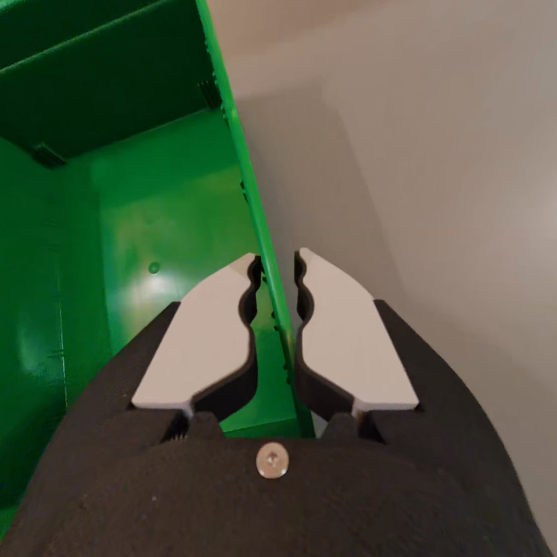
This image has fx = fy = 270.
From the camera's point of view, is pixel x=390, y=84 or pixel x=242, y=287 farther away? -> pixel x=390, y=84
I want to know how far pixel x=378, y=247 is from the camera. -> 194 mm
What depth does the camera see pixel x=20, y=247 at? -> 207 mm
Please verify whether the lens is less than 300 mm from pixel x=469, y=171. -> yes
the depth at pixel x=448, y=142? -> 197 mm
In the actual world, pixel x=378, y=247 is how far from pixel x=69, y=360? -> 253 mm
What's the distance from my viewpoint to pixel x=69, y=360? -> 212 mm
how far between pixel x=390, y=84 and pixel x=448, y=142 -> 67 mm
